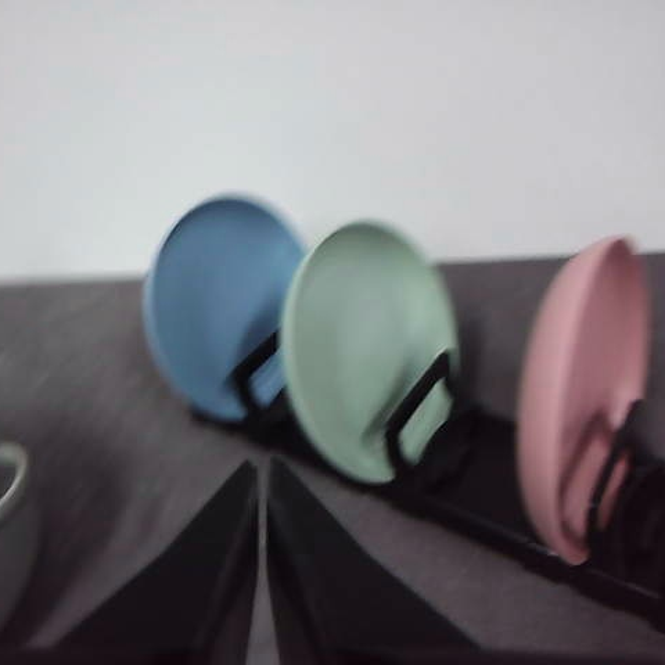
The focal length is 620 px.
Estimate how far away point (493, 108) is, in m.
0.649
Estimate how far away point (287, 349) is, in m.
0.418
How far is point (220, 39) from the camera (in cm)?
67.4
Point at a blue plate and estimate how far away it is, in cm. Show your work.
Position in the image: (227, 259)
Edge pixels: (178, 392), (251, 201)
Size in the image = √((251 - 178)² + (392 - 201)²) = 204 px
Real size ≈ 18.2 cm
Depth = focal length · real size / size in the image = 620 · 18.2 / 204 = 55.3 cm
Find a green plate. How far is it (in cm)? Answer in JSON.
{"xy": [369, 317], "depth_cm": 50.3}
